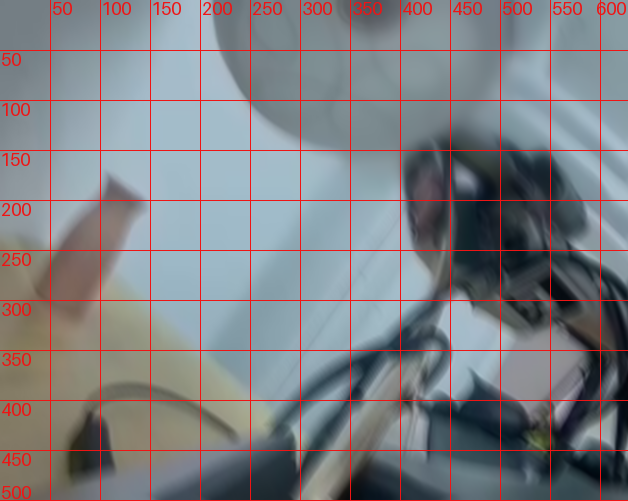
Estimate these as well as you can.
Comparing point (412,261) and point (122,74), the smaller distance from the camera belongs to point (122,74).
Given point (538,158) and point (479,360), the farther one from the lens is point (479,360).
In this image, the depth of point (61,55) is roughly 21.5cm.
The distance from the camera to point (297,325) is 111.9cm.
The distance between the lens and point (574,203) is 19.3cm.
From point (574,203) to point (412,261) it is 101.5cm.
